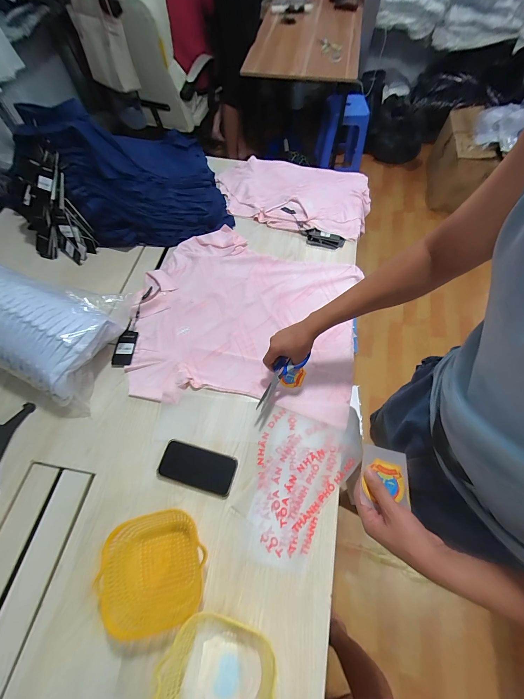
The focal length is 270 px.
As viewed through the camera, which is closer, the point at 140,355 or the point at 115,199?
the point at 140,355

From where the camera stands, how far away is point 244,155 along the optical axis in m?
2.458

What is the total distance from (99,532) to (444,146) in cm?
263.6

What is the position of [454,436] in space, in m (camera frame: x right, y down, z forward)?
(0.273, 0.124, 0.376)

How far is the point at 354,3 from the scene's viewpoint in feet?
5.698

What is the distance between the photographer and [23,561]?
53.6 centimetres

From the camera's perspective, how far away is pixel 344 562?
1.123 m

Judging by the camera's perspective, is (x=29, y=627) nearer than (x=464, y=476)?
No

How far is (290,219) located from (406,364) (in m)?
1.050

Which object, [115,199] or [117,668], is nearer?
[117,668]

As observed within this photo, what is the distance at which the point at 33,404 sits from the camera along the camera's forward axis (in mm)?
664

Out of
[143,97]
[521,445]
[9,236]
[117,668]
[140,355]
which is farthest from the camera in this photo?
[143,97]

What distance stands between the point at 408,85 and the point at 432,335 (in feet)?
6.177

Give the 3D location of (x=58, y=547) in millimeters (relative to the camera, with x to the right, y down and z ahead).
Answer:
(-401, 393, 542)

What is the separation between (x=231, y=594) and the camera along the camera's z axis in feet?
1.604

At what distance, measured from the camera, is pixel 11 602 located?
50.8 centimetres

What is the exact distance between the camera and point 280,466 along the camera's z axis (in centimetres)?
59.5

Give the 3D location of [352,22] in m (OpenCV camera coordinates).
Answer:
(0.552, -1.971, 1.682)

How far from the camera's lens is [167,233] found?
873mm

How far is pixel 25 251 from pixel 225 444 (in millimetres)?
882

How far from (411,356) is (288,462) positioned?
47.34 inches

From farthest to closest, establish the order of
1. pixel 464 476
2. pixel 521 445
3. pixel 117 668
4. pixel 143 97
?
pixel 143 97 → pixel 117 668 → pixel 464 476 → pixel 521 445

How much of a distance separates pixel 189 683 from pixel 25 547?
1.305 feet
